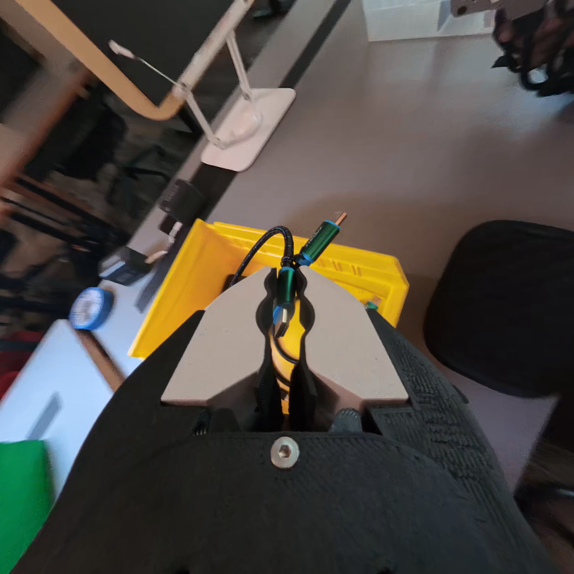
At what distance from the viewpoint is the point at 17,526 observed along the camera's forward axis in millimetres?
335

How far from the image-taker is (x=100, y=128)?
148.3 cm

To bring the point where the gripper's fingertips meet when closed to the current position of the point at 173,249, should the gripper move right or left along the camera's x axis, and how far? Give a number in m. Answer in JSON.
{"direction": "left", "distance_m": 0.242}

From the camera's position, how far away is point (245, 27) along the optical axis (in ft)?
7.43

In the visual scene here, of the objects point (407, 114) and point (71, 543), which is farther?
point (407, 114)

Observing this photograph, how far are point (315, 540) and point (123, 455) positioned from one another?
43 mm

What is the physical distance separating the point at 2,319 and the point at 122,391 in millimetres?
3025

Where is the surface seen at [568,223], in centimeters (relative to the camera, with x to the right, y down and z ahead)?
(31.0, -7.0, 26.5)

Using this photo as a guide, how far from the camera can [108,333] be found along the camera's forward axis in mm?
511

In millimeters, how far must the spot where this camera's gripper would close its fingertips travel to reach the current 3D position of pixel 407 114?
423

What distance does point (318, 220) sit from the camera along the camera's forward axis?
39.6cm

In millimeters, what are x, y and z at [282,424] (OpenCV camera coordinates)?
(-5, 133, 234)

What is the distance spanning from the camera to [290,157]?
0.47 m

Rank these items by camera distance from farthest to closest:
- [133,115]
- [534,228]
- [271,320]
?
1. [133,115]
2. [534,228]
3. [271,320]

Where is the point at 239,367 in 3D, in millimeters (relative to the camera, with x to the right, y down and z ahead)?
(-14, 24, 72)

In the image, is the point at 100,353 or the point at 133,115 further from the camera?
the point at 133,115

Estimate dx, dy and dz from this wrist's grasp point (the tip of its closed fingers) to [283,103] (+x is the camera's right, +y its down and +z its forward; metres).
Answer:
(-0.007, -0.392, 0.383)

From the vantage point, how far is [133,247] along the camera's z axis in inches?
22.80

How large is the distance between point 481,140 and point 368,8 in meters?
0.34

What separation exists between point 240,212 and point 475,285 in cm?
39.3

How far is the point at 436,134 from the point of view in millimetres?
363

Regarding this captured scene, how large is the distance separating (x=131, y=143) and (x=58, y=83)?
1.35 m

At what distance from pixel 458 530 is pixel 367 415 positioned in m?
0.02

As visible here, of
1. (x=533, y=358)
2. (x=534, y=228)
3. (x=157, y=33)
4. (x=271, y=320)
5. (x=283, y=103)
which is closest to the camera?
(x=271, y=320)

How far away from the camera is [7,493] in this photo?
0.35 metres

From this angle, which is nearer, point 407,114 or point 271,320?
point 271,320

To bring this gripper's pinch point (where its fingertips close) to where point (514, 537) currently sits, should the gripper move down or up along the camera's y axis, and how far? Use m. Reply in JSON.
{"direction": "down", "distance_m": 0.053}
